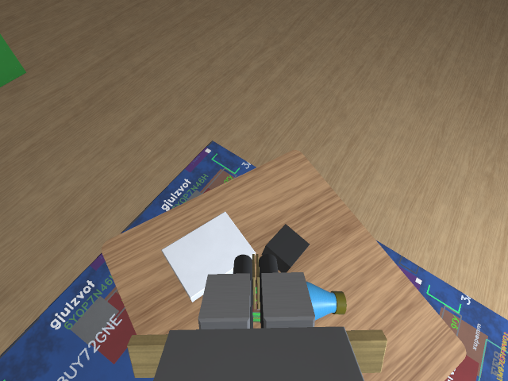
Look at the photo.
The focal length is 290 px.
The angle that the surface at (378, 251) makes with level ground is 1°.
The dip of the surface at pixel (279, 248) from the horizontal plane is 1°.
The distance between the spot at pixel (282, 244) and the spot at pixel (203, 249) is 11 centimeters.
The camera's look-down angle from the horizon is 60°.
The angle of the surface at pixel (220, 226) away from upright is 90°.
